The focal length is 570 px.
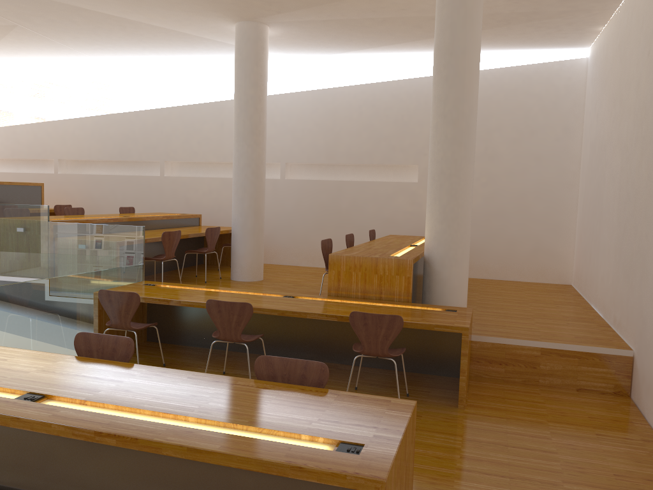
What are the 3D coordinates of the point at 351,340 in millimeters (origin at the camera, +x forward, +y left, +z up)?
(5057, -220, -853)

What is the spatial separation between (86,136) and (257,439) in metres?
9.30

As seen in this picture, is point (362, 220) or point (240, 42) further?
point (362, 220)

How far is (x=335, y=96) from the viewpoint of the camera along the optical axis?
28.6 feet

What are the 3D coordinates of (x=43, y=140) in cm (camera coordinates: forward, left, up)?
(1031, 515, 191)

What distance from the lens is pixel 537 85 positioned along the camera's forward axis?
7891 mm

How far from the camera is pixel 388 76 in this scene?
859 cm

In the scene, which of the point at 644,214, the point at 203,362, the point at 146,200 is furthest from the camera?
the point at 146,200

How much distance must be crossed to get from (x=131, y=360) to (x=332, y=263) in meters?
1.98

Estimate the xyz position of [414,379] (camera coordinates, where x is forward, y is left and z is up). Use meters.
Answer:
(4.74, -0.73, -1.12)

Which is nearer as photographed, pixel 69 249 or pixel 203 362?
pixel 203 362

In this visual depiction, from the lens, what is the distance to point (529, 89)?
7.93 m

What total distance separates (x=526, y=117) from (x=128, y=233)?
558 centimetres

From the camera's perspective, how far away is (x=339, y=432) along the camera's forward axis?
2.16 metres

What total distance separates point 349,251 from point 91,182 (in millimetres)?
6494

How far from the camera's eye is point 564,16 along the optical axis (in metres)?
6.19

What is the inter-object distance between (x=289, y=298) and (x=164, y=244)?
77.4 inches

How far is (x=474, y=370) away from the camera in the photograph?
4804mm

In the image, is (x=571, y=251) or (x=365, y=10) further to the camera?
(x=571, y=251)

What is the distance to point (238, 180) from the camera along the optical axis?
7221 millimetres

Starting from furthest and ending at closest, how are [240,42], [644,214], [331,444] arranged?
[240,42], [644,214], [331,444]

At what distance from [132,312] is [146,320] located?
1.16 metres

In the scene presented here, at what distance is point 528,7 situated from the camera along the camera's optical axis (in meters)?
5.98
